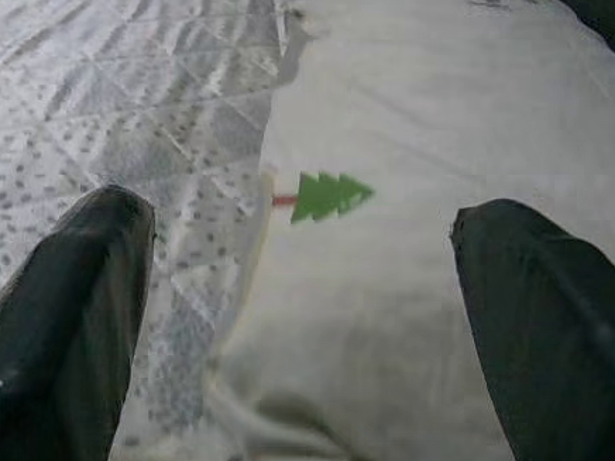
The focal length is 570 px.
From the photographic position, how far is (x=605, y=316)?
0.070 m

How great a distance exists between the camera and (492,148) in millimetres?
322

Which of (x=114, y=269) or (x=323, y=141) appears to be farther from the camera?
(x=323, y=141)

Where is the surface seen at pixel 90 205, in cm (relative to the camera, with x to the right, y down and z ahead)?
(-3.4, -0.4, 8.7)

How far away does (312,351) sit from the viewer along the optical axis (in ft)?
0.944

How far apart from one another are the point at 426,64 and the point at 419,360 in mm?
208

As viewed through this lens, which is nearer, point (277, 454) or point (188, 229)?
point (277, 454)

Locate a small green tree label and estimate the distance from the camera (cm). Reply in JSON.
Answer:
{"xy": [330, 196], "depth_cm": 32.3}

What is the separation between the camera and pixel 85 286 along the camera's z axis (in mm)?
67

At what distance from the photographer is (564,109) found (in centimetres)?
34.8

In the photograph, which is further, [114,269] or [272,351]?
[272,351]

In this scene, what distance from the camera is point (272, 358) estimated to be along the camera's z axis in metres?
0.296

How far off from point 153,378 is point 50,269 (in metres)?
0.284

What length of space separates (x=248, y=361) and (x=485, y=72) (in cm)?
23.6

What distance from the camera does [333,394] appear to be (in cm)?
28.7

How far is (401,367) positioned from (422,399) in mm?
18

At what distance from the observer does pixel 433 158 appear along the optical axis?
32.1 cm

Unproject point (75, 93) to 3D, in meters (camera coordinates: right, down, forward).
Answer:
(-0.228, -0.134, 0.544)
